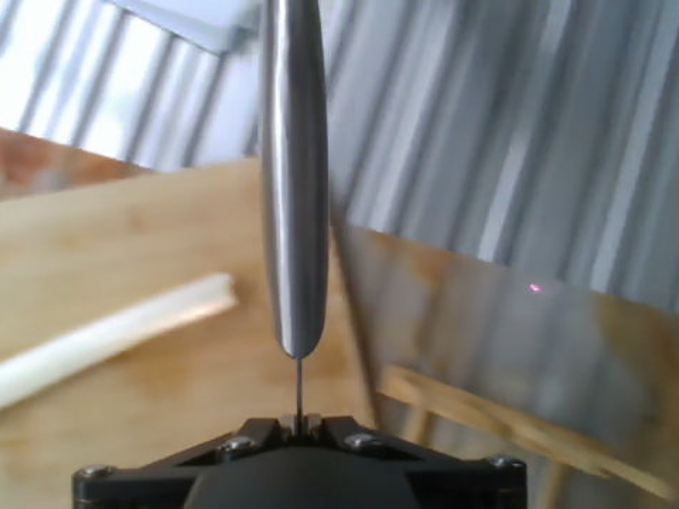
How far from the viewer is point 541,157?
46.8 centimetres

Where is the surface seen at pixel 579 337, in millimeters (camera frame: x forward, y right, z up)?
(455, 167, -58)

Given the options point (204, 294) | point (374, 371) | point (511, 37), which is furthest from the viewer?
point (511, 37)

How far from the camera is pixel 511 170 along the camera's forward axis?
0.466 m

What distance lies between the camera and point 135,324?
0.413 m

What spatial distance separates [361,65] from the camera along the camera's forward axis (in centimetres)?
46.9

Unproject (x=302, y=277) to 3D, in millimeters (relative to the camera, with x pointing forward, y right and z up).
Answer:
(151, -9, -6)

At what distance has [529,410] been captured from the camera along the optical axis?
1.475ft

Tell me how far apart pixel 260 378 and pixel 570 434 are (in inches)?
8.36

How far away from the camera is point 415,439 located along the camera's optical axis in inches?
17.20

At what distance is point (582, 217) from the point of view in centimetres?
46.5

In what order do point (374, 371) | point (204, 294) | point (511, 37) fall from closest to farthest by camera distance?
point (204, 294) → point (374, 371) → point (511, 37)

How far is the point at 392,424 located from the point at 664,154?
274 mm

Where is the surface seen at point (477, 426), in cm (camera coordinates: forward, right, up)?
(43.4, 9.2, -11.5)

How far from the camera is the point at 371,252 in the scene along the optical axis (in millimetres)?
454

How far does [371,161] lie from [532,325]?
16.2 cm

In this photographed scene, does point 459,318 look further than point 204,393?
Yes

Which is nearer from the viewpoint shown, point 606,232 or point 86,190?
point 86,190

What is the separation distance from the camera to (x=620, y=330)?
1.500 feet

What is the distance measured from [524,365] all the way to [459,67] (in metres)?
0.219

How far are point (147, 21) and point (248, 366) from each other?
26.2 centimetres

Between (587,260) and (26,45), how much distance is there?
435 mm

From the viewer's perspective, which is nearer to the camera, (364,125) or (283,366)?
(283,366)
